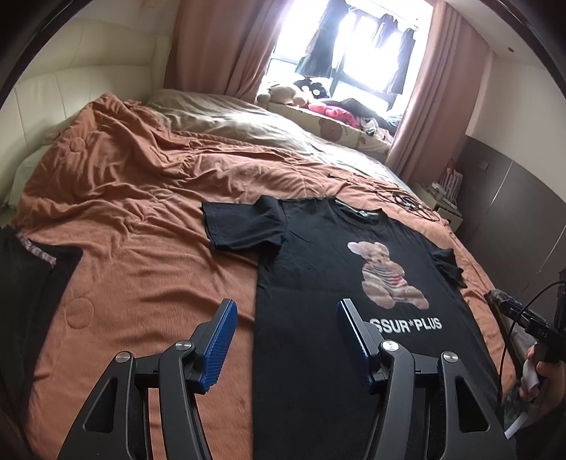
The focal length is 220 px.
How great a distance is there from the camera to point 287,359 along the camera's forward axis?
24.6 centimetres

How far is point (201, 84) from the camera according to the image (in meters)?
1.05

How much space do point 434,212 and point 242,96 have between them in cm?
138.3

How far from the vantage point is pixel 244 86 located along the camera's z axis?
1127 millimetres

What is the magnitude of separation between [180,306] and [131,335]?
8.5 centimetres

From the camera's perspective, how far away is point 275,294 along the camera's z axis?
0.33m

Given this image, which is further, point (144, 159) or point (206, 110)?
point (206, 110)

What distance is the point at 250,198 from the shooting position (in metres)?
0.56

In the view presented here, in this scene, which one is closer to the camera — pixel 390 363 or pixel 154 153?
pixel 390 363

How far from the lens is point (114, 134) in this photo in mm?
408

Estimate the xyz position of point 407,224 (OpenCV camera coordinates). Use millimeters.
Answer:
(447, -72, 693)

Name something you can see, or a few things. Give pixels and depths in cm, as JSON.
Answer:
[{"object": "rumpled orange quilted bedspread", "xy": [134, 198], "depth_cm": 42.8}]

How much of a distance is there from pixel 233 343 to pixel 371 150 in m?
1.80

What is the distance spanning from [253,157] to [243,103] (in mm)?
672

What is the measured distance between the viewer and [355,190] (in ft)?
2.53

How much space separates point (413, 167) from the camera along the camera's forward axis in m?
1.54

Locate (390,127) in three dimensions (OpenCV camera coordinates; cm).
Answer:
(99.6, -109.2, 162.6)

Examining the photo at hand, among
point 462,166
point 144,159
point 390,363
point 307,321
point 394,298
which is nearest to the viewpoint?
point 390,363
